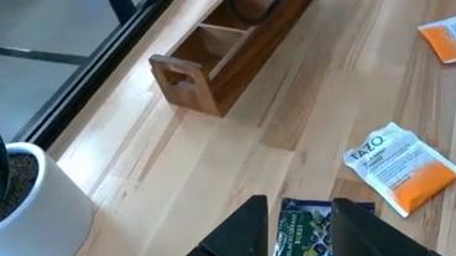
- Right or left? Which way must the orange-white sachet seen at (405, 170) be moved for it to appear horizontally centred in the photo?
= left
- To get the orange-white sachet over to the wooden tray seen at (224, 45), would it have to go right or left in the image?
= left
- Does moving the gripper forward 0.1 metres result in the fingertips stopping short of the orange-white sachet?
= Yes.
- Relative to the photo, should the wooden tray seen at (224, 45) be pushed down or up so it arrives at the orange-white sachet?
= down
